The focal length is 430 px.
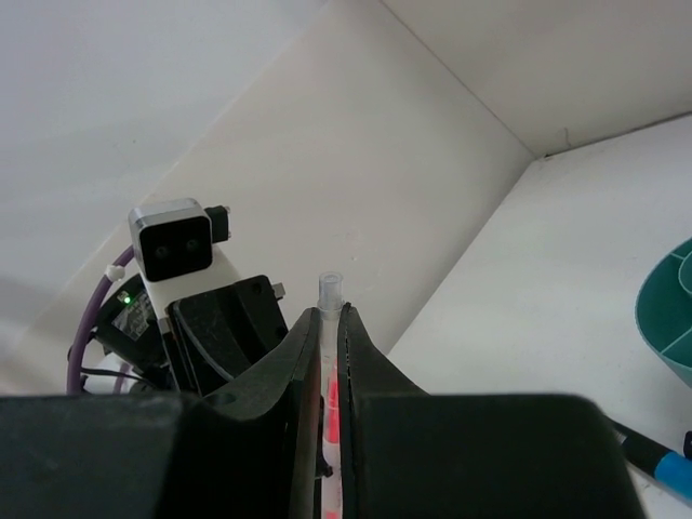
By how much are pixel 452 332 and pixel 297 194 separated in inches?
15.56

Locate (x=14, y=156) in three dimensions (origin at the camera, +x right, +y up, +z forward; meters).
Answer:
(-0.578, 0.184, 0.731)

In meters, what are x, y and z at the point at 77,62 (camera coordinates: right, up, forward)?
(-0.484, 0.358, 0.754)

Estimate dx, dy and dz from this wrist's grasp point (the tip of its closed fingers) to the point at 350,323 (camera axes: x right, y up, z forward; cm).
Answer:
(0.6, 0.2, -2.6)

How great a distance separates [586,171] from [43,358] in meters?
1.001

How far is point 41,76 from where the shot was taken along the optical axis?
74.1 centimetres

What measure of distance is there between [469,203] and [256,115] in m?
0.485

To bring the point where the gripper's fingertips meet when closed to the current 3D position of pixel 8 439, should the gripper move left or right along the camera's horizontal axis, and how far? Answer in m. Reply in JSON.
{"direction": "left", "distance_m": 0.020}

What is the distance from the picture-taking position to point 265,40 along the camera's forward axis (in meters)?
0.837

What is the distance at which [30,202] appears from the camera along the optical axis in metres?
0.736

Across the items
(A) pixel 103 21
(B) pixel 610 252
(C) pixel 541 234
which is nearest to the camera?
(B) pixel 610 252

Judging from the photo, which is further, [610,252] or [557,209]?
[557,209]

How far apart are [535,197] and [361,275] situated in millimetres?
370

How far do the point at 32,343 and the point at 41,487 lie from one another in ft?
2.910

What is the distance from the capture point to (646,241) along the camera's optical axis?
0.520m

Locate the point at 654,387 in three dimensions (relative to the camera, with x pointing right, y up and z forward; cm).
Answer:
(28.4, -11.6, 39.1)

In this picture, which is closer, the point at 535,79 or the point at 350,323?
the point at 350,323

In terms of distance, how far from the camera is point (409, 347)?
2.647ft

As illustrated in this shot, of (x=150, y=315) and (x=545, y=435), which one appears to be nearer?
(x=545, y=435)

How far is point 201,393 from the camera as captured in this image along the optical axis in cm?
23.3

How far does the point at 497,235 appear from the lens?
0.832 m

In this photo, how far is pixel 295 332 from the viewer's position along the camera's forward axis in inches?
4.56

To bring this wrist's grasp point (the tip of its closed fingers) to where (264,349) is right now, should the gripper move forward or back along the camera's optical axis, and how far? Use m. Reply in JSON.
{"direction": "forward", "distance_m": 0.085}

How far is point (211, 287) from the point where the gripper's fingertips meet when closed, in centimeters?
13.8

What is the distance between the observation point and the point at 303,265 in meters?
0.847

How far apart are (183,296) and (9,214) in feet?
2.253

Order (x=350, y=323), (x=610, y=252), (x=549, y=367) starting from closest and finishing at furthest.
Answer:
(x=350, y=323) < (x=549, y=367) < (x=610, y=252)
